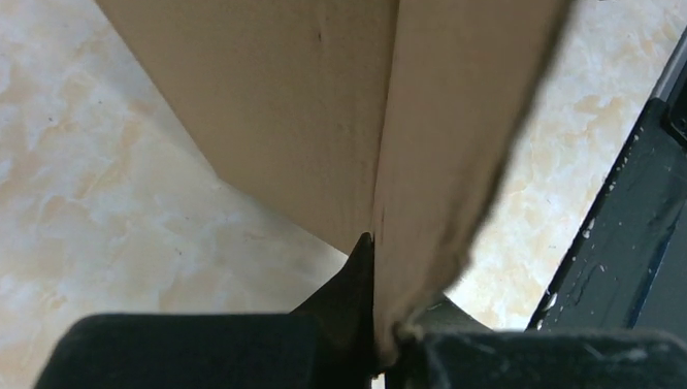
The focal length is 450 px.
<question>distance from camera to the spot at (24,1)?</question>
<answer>around 242 millimetres</answer>
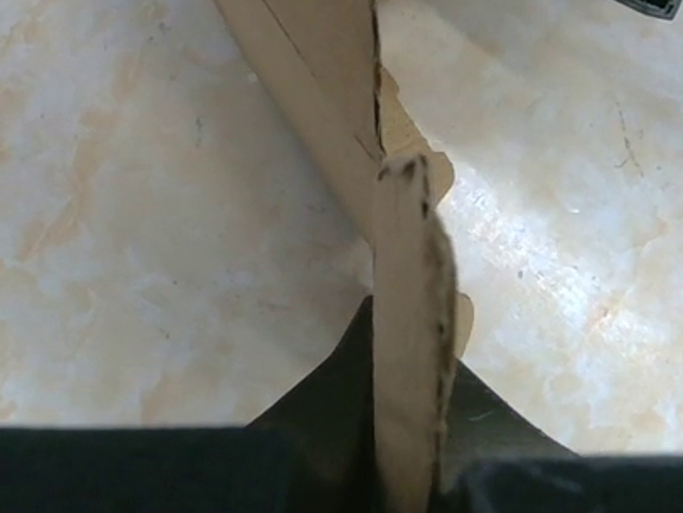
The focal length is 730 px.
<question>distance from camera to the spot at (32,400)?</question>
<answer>around 251 millimetres</answer>
